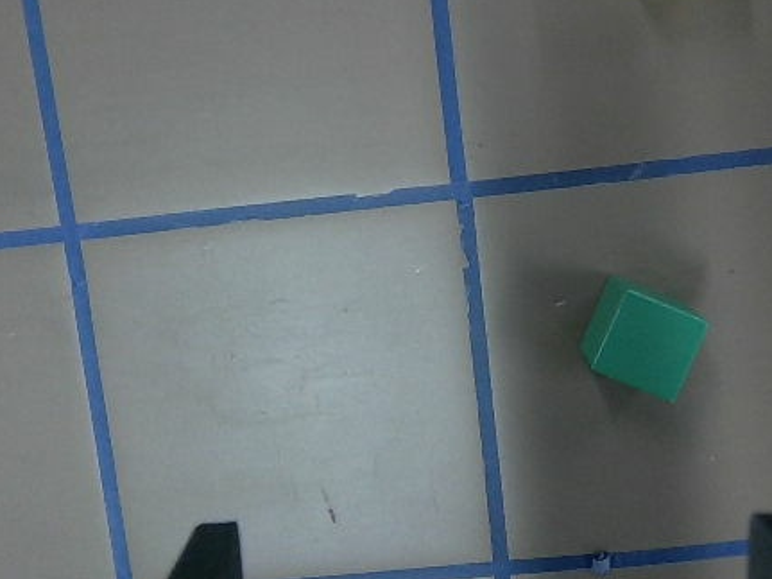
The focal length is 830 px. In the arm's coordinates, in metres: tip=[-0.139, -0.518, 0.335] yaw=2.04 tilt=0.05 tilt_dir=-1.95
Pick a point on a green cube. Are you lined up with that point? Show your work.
Green cube: pixel (643, 337)
Spot straight below the gripper: (467, 289)
Gap right in the image ≈ 0.095 m
Gap up in the image ≈ -0.021 m
Image right, in the arm's axes = (cos(yaw), sin(yaw)) = (cos(2.04), sin(2.04)) = (-0.452, 0.892)
Image up, in the arm's axes = (-sin(yaw), cos(yaw)) = (-0.892, -0.452)
Move = gap right · image right + gap up · image up = 0.095 · (-0.452, 0.892) + (-0.021) · (-0.892, -0.452) = (-0.024, 0.094) m
New position = tip + move = (-0.139, -0.518) + (-0.024, 0.094) = (-0.163, -0.424) m
Distance to move = √((-0.024)² + 0.094²) = 0.097 m
Lined up (within 0.02 m)? 0.097 ≥ 0.02, so no
